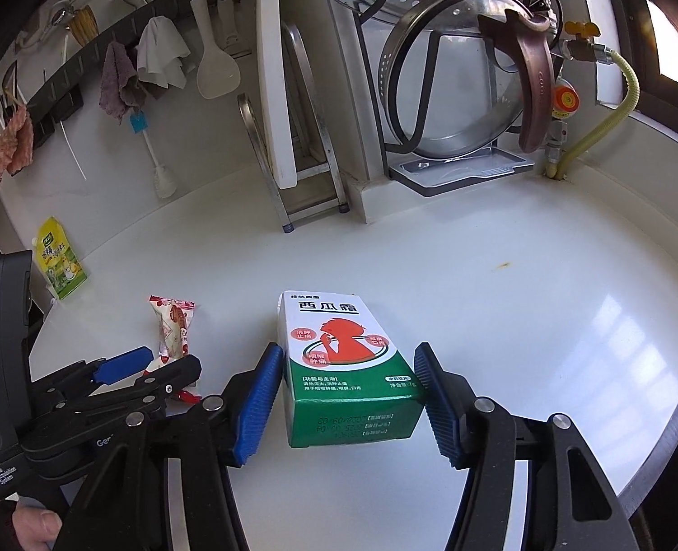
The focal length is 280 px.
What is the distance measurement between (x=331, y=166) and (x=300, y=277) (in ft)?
0.42

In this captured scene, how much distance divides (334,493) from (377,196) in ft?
0.86

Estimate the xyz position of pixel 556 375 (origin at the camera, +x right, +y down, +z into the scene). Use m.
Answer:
(0.138, 0.062, 0.128)

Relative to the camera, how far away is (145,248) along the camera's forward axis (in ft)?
1.42

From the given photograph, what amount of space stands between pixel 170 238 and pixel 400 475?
47.8cm

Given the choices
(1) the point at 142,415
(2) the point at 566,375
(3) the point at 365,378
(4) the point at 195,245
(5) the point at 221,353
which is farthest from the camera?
(4) the point at 195,245

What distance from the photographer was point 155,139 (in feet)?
1.23

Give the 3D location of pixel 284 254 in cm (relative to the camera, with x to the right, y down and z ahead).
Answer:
(-5.8, -2.2, 29.0)

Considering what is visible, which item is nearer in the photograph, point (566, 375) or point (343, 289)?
point (566, 375)

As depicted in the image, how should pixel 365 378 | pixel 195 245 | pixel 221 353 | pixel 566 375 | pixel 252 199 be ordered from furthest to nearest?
pixel 252 199 > pixel 195 245 > pixel 221 353 > pixel 566 375 > pixel 365 378

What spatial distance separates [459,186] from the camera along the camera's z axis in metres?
0.23

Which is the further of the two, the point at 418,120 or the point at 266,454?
the point at 418,120

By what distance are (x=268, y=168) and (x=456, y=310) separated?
0.734 feet

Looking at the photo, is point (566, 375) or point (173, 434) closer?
point (173, 434)

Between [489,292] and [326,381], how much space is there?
15.9 centimetres

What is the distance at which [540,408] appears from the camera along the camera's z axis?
118mm

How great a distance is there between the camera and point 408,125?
201 millimetres

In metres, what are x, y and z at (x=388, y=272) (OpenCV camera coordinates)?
(0.042, -0.003, 0.234)

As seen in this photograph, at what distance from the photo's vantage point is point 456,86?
0.654 ft

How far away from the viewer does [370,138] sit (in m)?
0.25

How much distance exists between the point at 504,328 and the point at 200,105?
524 millimetres

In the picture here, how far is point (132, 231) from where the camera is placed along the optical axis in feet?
1.47

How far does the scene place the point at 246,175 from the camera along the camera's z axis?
1.548 feet
